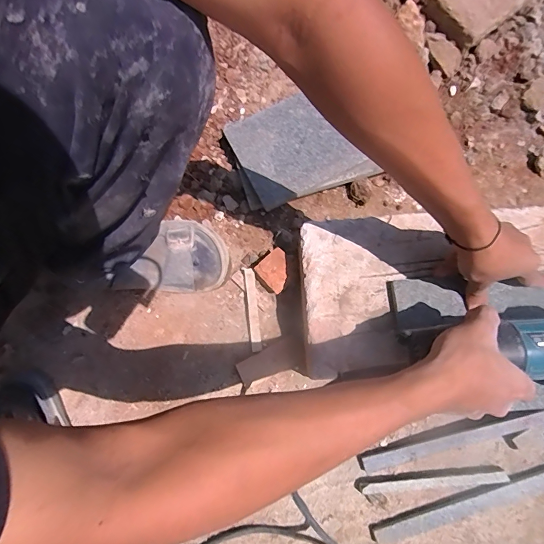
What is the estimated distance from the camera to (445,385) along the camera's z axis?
289 mm

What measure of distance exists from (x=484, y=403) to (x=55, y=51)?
37.0 cm

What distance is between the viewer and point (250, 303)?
540mm

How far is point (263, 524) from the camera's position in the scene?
0.46 meters

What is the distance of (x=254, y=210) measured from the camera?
59.8 cm

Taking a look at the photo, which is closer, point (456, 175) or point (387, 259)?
point (456, 175)

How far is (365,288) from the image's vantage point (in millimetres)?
456

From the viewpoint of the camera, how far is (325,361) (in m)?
0.43

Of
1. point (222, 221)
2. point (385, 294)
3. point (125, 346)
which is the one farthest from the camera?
point (222, 221)

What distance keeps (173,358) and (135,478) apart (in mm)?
333

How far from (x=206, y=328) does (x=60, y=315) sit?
225 millimetres

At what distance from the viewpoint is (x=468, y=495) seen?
1.504 feet

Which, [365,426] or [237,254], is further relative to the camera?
[237,254]

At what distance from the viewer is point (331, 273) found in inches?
18.25

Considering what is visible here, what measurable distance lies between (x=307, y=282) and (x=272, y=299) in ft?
0.33

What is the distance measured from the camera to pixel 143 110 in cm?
20.3

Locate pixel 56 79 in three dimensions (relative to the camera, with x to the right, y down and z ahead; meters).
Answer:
(-0.101, -0.090, 0.174)

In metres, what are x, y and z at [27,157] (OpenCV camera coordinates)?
(-0.143, -0.067, 0.217)

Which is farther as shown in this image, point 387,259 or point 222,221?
point 222,221

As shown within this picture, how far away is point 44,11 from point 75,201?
0.424 ft

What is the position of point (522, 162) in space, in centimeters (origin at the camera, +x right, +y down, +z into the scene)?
(42.2, -18.5, 62.7)

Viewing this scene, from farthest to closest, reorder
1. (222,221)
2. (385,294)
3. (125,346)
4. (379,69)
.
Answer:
(222,221) > (125,346) > (385,294) > (379,69)

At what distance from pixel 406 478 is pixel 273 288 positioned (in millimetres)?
294
